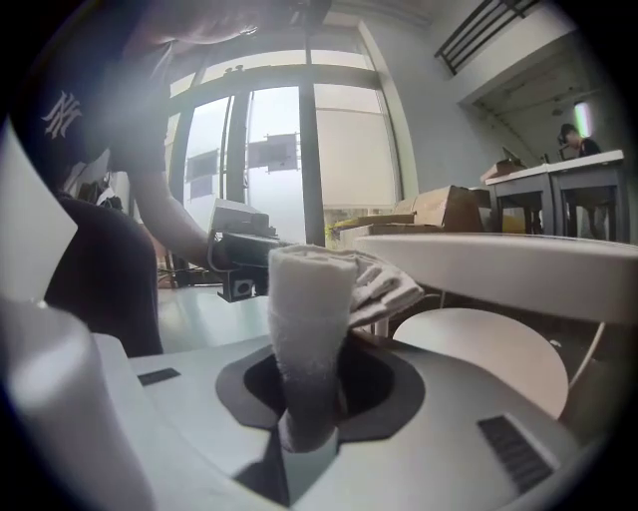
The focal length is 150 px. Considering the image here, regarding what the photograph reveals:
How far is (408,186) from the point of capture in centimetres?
141.5

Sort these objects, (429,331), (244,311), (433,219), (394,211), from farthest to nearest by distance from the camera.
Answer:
(394,211) > (244,311) > (433,219) > (429,331)

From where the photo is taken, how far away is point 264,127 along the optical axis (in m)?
1.332

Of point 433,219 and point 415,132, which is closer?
point 433,219

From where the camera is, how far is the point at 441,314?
39.4cm

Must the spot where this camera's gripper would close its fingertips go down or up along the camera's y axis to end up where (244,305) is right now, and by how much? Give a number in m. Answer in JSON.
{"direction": "down", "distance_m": 0.314}

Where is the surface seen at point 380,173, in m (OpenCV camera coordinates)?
(0.659, -0.919, 1.536)

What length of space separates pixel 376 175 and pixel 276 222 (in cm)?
121.6

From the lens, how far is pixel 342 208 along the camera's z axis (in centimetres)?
155.5

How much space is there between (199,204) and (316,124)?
1570mm

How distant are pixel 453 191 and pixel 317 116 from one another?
5.549ft

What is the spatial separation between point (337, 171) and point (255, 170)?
871 millimetres

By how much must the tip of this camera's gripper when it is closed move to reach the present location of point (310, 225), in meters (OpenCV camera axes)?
(-0.112, -0.336, 1.357)

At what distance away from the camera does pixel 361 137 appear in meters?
1.470

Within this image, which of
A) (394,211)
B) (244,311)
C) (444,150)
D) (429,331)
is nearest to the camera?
(429,331)

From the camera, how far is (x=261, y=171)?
4.578 feet

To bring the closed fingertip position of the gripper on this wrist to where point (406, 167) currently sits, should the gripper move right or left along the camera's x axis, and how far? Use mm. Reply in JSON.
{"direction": "right", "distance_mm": 919}

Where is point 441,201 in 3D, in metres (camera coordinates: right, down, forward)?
(0.584, -0.259, 0.607)

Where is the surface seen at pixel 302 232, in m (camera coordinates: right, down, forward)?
(-0.204, -0.221, 1.516)

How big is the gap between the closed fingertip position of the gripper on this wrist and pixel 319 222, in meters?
1.407

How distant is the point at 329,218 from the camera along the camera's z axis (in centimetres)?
156.3

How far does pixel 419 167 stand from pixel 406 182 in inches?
8.70

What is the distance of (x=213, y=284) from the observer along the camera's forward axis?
57.15 inches

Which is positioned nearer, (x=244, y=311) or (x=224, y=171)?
(x=244, y=311)

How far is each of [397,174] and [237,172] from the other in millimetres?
1756

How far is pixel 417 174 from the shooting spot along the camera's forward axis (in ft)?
4.096

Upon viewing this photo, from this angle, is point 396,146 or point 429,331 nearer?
point 429,331
